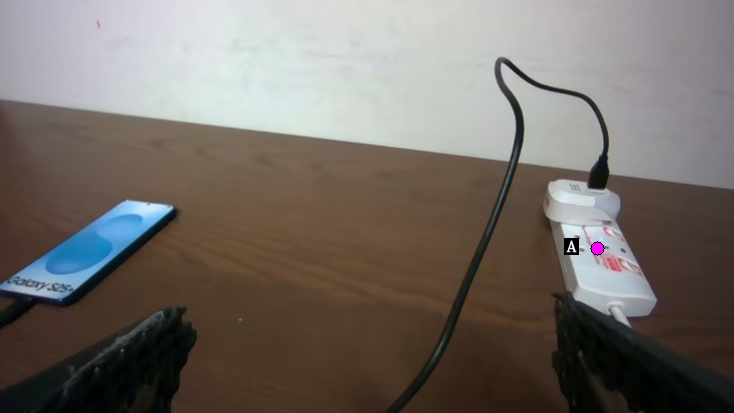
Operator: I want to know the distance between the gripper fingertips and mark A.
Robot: 34.4 cm
